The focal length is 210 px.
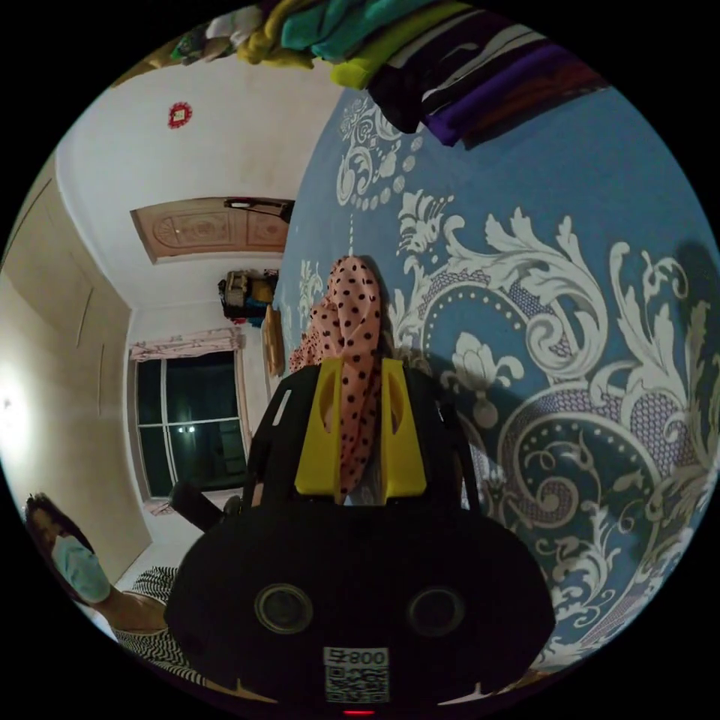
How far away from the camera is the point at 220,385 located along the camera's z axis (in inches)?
135.87

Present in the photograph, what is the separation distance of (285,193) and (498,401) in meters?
2.74

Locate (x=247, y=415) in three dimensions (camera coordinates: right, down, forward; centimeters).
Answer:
(-209.4, 87.3, 344.6)

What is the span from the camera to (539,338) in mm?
97

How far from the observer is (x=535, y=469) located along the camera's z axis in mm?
99

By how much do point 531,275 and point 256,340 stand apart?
411.2 cm

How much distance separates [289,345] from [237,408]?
3.35 metres

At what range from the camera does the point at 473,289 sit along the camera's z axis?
134 mm

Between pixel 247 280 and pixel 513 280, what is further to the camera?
pixel 247 280

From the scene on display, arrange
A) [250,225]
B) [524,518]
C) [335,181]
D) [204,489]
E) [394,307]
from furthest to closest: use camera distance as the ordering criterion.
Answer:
[204,489] > [250,225] > [335,181] > [394,307] > [524,518]

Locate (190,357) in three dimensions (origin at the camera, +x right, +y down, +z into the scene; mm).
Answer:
(-3310, -199, 3234)

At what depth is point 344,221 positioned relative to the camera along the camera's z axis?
31.3cm

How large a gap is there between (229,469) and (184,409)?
1414 mm

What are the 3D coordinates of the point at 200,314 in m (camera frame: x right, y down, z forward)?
(-3.084, -1.008, 3.232)

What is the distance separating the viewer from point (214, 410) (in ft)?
10.93

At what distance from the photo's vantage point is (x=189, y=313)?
313.2cm

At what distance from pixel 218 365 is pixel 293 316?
3.63 metres

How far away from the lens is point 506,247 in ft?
0.34

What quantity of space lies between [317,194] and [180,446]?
4591 mm

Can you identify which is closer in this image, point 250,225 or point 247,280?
point 250,225

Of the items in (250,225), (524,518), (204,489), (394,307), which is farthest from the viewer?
(204,489)

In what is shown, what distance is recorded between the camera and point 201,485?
2.94 m
